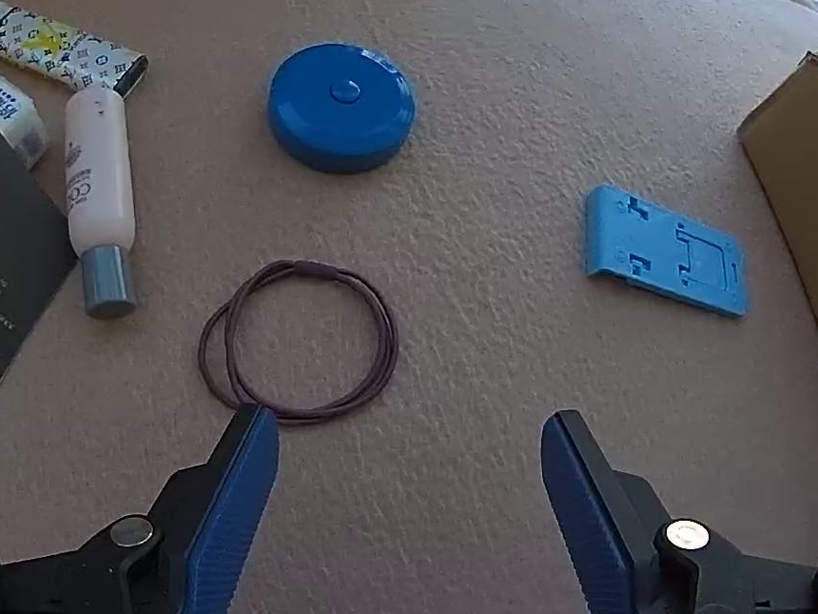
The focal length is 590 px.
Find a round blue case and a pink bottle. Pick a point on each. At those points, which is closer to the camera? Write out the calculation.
Round blue case: at (341, 108), depth ≈ 18.5 cm
Pink bottle: at (101, 194), depth ≈ 14.7 cm
Depths: 14.7 < 18.5
Closer to the camera: pink bottle
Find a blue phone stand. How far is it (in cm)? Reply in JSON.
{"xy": [668, 251], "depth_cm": 20.4}
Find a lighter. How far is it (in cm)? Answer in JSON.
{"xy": [56, 56], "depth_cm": 16.9}
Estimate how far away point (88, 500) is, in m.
0.129
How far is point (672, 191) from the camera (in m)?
0.227
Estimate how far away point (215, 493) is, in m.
0.084
